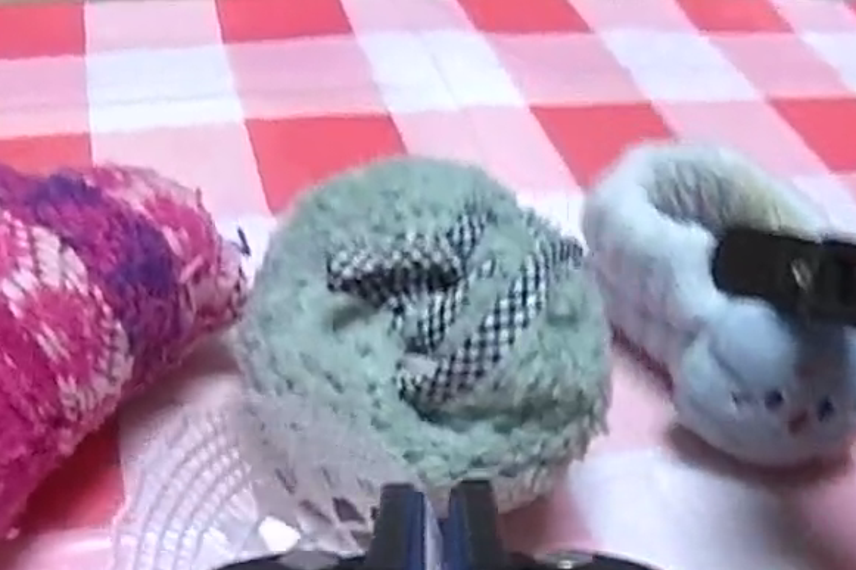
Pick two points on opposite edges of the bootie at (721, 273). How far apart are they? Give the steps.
Real size: about 8.6 cm
Edge pixels: (665, 142), (805, 465)
Size in the image = sqrt((805 - 665)^2 + (465 - 142)^2) = 352 px
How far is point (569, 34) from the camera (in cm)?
44.9
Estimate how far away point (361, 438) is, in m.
0.220
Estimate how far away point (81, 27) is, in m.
0.402
